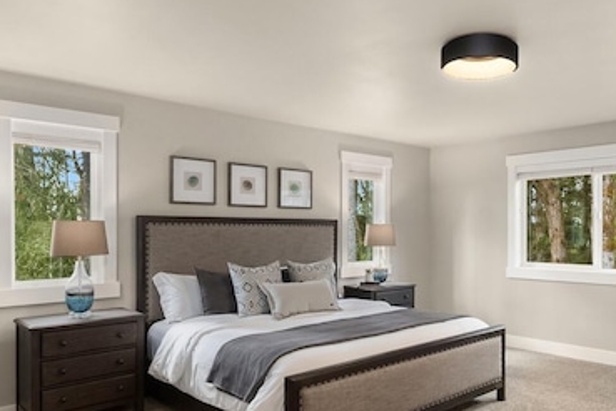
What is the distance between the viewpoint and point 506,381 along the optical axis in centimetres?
436

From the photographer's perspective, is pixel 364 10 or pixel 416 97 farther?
pixel 416 97

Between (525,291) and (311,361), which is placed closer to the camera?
(311,361)

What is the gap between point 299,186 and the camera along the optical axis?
549 centimetres

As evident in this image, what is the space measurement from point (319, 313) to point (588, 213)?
298 centimetres

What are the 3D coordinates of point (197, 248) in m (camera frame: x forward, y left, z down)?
(4.77, 0.88, 0.37)

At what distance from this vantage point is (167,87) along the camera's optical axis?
4324mm

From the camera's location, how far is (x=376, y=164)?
20.1 feet

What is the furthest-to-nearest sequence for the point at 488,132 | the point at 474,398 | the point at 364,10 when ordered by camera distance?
the point at 488,132, the point at 474,398, the point at 364,10

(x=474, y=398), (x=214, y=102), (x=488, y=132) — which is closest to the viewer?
(x=474, y=398)

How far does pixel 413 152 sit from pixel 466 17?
379cm

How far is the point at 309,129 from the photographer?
563 centimetres

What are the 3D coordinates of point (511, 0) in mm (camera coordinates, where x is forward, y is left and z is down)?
(2524, -948, -947)

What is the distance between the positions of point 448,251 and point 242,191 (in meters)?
2.66

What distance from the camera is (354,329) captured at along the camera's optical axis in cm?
357

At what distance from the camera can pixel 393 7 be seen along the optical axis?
268 centimetres

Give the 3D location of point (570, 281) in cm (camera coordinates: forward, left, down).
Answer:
(515, -262, 75)

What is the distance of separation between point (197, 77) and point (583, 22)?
2.50 meters

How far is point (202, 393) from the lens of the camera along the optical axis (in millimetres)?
3363

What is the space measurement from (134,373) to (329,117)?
2.69 m

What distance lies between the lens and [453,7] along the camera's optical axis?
264 cm

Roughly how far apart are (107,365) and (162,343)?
1.18 feet

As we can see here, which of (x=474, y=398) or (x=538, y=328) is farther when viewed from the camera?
(x=538, y=328)
